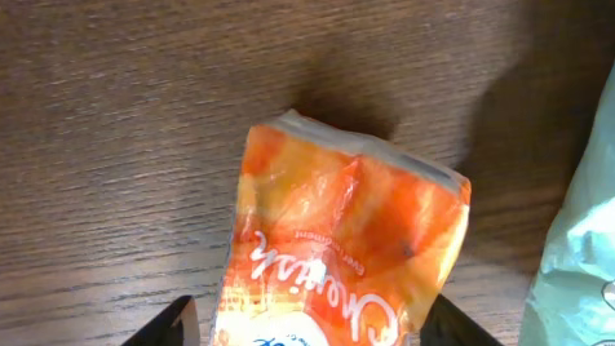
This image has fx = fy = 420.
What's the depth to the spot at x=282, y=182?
It's about 9.2 centimetres away.
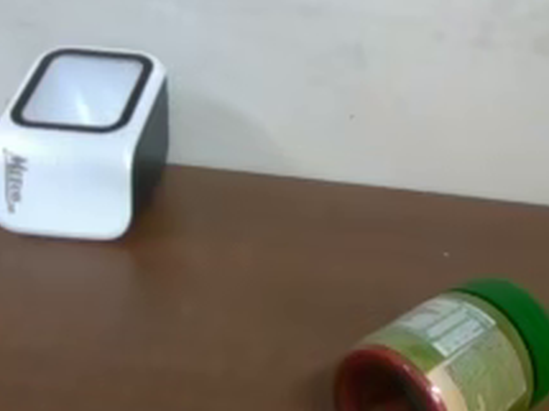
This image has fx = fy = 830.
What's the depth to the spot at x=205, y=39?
It's about 62.6 centimetres away.
